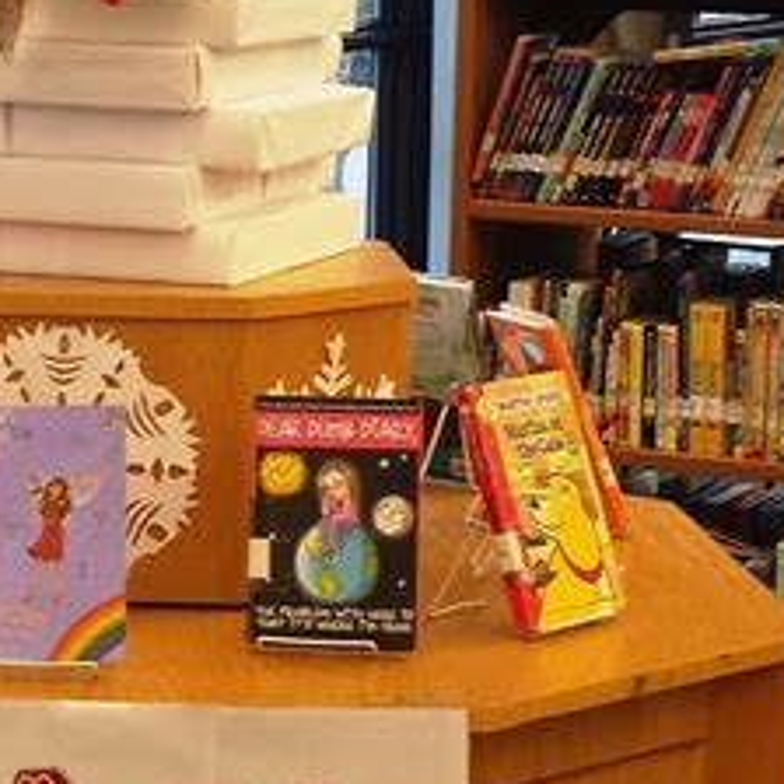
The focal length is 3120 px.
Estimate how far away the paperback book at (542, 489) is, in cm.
287.9
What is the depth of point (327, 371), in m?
2.98
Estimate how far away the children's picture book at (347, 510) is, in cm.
271.3
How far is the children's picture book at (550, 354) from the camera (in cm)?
309.6
